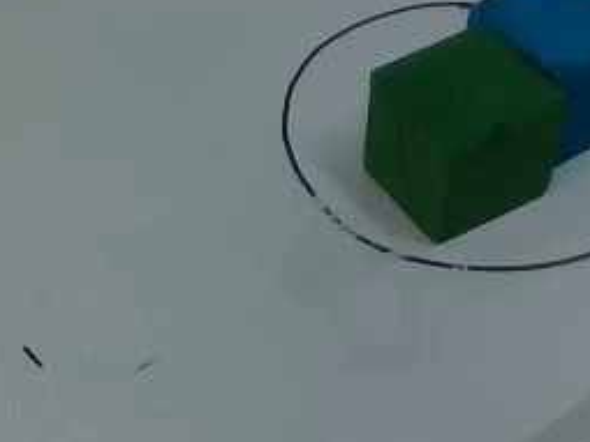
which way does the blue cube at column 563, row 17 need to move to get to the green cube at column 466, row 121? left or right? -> Left.
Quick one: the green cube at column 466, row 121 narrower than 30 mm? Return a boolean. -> False
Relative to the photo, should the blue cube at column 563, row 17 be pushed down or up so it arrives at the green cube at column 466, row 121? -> Down.
